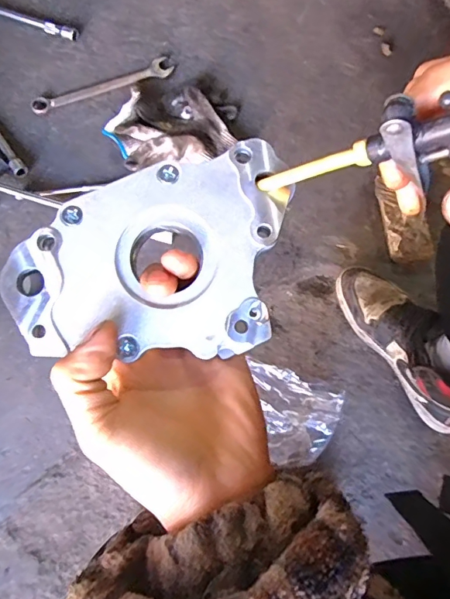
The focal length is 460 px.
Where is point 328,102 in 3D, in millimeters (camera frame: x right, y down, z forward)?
(185, -352, 810)

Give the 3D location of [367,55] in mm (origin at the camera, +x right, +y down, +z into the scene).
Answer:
(262, -449, 830)

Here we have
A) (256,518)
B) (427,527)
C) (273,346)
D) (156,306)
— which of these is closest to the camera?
(256,518)

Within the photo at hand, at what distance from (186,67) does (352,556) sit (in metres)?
0.805

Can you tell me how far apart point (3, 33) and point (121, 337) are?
85.5cm

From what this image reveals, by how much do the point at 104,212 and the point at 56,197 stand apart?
21.34 inches

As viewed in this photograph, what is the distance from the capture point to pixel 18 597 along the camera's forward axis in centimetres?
68.4

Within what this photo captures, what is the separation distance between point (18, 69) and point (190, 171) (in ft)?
2.471

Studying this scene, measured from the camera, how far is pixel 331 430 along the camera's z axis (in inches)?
25.59

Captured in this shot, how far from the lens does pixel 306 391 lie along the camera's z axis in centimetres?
65.1

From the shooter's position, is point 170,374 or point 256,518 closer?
point 256,518

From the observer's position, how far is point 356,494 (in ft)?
2.240

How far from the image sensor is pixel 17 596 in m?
0.684

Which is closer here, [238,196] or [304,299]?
[238,196]

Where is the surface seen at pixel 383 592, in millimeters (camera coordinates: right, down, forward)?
(81, 149, 239)

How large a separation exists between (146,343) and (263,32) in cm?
78.8

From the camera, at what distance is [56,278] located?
0.237 meters

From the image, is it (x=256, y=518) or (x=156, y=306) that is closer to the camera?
(x=256, y=518)

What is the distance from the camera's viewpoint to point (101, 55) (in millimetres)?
816

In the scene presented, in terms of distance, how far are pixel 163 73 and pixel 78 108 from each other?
16.2cm

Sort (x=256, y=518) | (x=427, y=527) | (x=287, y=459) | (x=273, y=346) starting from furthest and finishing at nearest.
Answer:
(x=273, y=346), (x=287, y=459), (x=427, y=527), (x=256, y=518)

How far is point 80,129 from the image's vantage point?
0.787 metres

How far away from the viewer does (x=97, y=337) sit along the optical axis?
8.56 inches
